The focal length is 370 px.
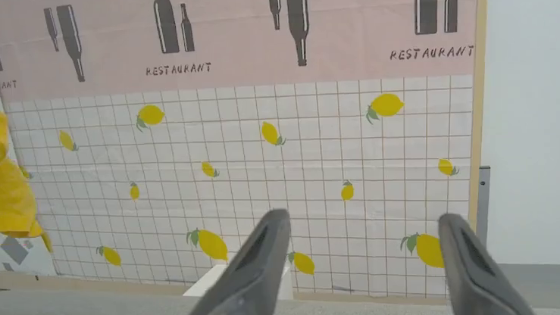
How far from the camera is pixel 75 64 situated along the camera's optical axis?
41.93 inches

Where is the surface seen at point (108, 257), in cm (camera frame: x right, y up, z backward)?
(-50.6, -30.3, -119.7)

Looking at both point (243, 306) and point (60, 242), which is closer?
point (243, 306)

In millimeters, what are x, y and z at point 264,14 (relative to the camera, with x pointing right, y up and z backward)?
(-31, 316, -869)

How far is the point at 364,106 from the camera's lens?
0.833 meters

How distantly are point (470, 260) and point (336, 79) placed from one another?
79.3 cm

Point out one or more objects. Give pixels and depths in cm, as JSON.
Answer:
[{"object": "lemon-printed grid backdrop", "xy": [258, 167], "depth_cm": 95.9}]

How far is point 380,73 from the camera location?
80.7cm

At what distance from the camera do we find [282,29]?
863mm

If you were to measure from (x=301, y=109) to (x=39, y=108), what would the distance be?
73.9 cm

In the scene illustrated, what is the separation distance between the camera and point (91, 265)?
1.228 m

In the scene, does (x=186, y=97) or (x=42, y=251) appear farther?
(x=42, y=251)

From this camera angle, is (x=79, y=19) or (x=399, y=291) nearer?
(x=399, y=291)

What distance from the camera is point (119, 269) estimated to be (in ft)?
3.924

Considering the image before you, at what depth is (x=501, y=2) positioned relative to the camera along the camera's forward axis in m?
0.840

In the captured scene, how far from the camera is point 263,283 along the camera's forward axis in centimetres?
8.4

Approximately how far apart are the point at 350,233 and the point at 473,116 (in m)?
0.400

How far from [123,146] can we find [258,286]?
107.6cm
